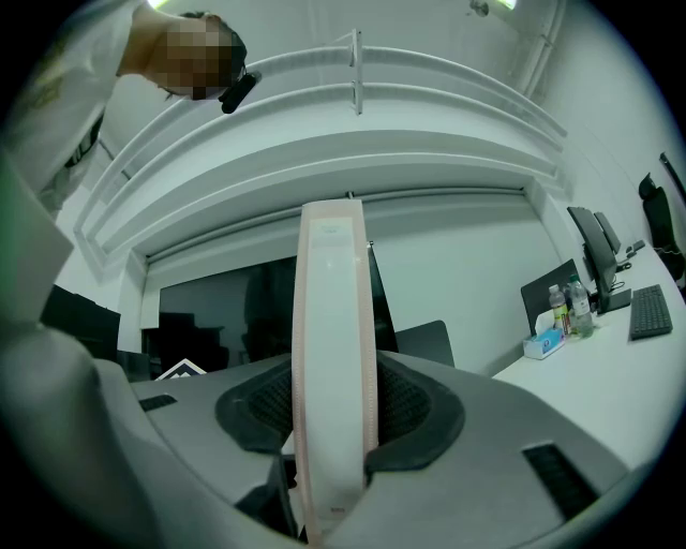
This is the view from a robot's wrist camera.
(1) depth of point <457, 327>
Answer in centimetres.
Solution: 64.4
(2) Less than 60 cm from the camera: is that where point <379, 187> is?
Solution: No.
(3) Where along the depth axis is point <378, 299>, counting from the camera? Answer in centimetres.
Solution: 30.4
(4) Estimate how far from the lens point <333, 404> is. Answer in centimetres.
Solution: 6.6
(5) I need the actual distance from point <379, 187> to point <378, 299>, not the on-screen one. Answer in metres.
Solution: 0.840
